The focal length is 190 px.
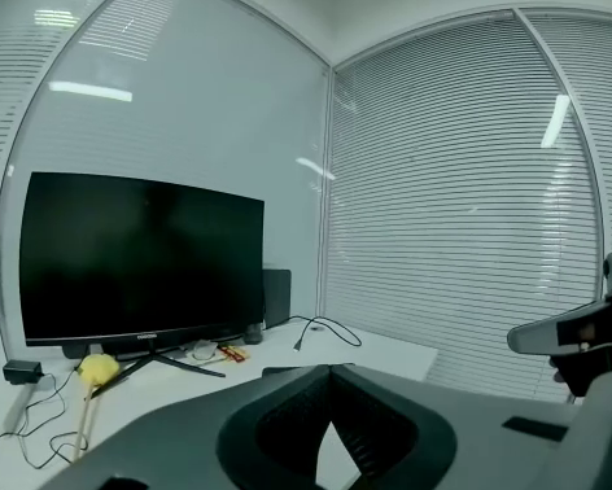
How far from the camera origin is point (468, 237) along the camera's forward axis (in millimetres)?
519

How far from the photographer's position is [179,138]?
51.4 centimetres

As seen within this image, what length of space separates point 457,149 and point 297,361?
857 mm

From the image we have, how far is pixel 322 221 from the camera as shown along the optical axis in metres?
0.946

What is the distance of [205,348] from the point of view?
0.409 meters

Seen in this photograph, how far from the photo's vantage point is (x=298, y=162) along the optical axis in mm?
859

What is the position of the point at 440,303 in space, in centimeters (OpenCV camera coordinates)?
(46.5, 19.8, 56.4)

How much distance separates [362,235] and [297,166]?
1.356 ft

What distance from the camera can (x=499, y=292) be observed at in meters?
0.429

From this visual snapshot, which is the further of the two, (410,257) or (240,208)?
(410,257)

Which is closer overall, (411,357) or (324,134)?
(411,357)

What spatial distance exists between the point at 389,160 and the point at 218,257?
2.404ft

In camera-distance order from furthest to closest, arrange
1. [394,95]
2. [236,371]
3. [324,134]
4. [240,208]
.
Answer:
[324,134] > [394,95] > [240,208] > [236,371]

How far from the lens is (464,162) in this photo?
539 mm

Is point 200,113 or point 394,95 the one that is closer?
point 200,113

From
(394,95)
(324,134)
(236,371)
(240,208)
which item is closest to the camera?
(236,371)

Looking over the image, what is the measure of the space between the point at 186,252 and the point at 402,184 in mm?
746

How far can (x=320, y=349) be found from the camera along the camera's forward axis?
0.486 metres

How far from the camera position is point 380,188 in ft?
2.536

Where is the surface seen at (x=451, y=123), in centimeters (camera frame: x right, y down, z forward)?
(52.4, -47.8, 56.8)

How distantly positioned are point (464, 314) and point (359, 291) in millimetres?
428

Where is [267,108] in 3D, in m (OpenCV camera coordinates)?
(-0.165, -0.560, 0.737)

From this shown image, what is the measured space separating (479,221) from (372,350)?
0.542 metres
